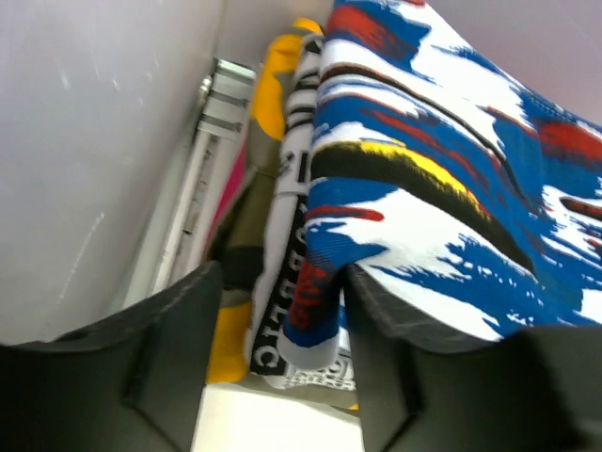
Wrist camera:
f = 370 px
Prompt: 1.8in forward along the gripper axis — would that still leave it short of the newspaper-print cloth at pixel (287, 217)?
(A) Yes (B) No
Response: B

